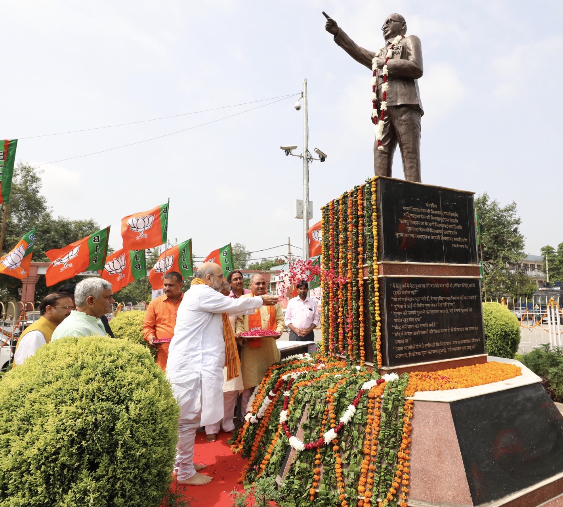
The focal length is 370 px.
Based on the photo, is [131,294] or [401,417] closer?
[401,417]

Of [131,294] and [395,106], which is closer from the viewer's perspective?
[395,106]

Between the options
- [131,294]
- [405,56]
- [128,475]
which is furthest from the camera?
[131,294]

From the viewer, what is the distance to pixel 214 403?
3516mm

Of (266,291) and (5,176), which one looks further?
(5,176)

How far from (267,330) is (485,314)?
5607 millimetres

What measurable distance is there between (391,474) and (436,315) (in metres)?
1.73

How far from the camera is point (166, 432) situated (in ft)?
7.60

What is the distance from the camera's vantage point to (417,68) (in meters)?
4.19

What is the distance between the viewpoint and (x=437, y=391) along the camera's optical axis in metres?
3.13

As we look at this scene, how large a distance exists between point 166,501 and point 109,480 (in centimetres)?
79

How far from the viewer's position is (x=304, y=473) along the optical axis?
2867 millimetres

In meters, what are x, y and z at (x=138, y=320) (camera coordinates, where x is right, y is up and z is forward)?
(-2.18, -1.02, 5.63)

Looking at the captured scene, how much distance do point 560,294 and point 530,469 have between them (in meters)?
21.8

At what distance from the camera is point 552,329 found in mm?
8055

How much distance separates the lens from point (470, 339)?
4.07 meters

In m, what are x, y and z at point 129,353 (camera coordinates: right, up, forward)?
(-1.00, -0.66, 2.43)

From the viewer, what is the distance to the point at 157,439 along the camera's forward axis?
2236 mm

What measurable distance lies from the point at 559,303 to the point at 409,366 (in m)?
22.5

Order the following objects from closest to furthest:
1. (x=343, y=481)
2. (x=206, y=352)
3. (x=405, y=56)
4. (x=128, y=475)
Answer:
(x=128, y=475) < (x=343, y=481) < (x=206, y=352) < (x=405, y=56)

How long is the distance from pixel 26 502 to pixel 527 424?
358 cm

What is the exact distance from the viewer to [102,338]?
8.18ft

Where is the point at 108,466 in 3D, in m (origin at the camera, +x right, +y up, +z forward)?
(-0.95, -1.17, 2.03)
